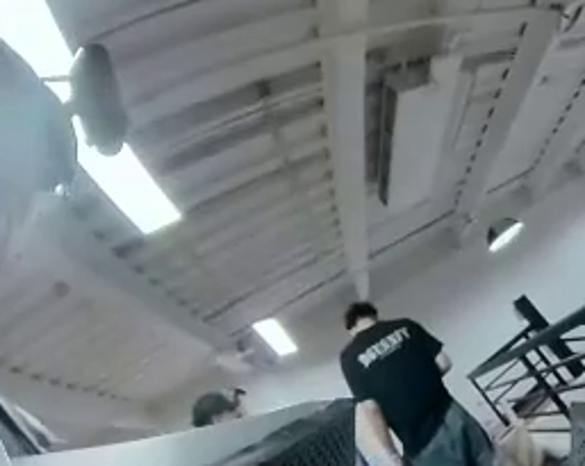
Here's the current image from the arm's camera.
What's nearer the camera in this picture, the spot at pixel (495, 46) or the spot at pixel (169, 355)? the spot at pixel (495, 46)
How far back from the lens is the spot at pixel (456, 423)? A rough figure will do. 1.4 m
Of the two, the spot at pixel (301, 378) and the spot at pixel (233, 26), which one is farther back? the spot at pixel (301, 378)
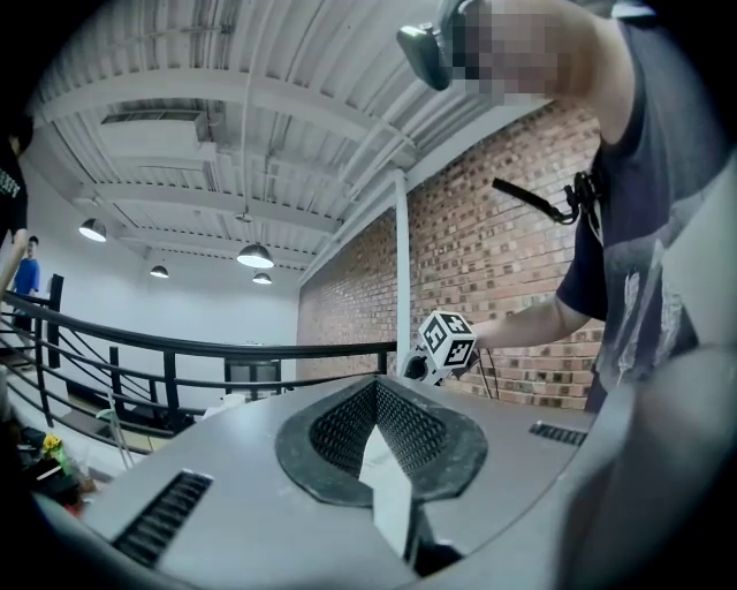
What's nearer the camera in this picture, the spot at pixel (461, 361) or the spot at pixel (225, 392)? the spot at pixel (461, 361)
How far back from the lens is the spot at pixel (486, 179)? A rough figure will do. 0.9 m
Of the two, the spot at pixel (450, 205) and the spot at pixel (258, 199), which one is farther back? the spot at pixel (258, 199)
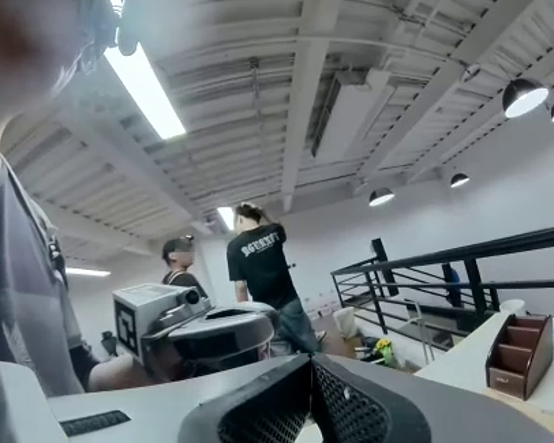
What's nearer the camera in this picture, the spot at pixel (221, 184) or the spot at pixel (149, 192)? the spot at pixel (149, 192)
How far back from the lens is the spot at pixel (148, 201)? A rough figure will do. 3.2 m
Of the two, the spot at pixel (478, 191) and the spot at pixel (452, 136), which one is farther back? the spot at pixel (478, 191)
